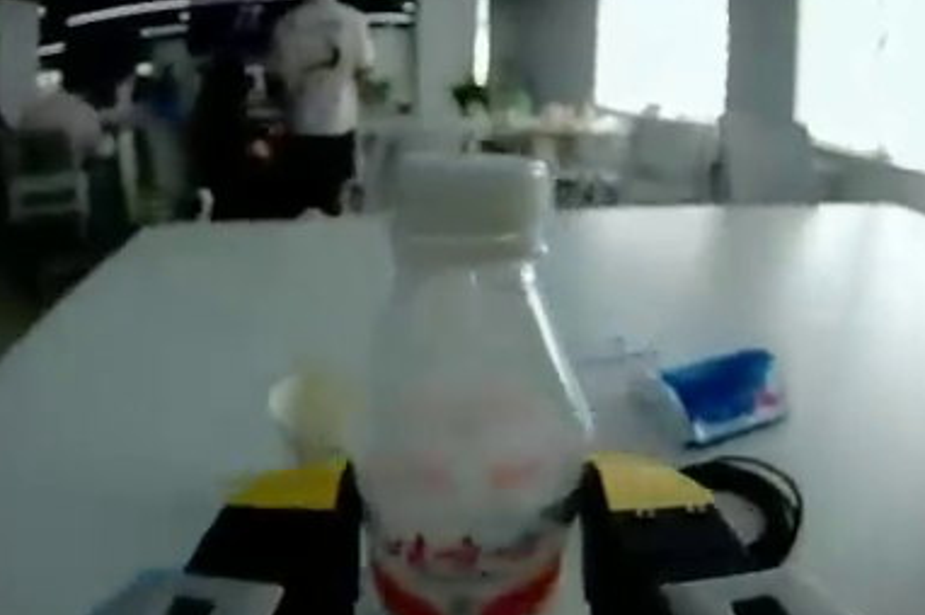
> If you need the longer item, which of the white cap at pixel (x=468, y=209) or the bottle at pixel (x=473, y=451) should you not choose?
The white cap.
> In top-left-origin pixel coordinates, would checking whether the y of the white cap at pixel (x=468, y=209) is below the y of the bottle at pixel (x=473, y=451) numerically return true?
Yes.
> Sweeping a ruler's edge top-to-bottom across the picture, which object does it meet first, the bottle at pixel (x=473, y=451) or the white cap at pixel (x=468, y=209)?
The white cap.
